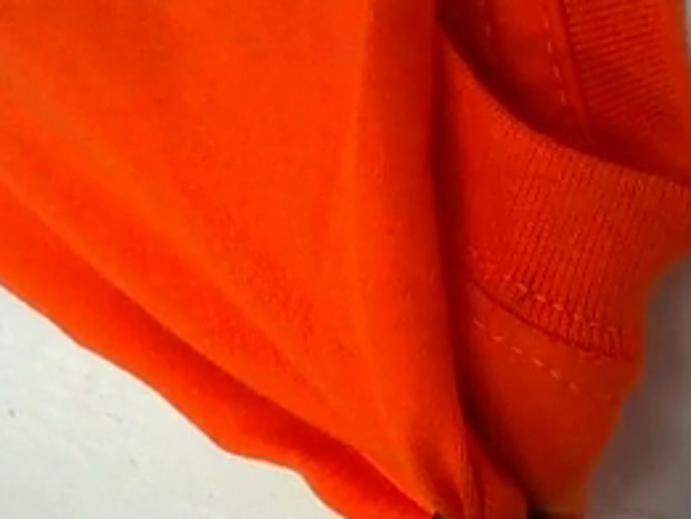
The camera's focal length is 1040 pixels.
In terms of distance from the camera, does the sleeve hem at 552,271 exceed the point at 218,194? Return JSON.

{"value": false}

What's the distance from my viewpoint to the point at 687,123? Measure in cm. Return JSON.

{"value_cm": 11.9}

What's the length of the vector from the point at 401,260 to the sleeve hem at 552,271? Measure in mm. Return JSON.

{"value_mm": 19}

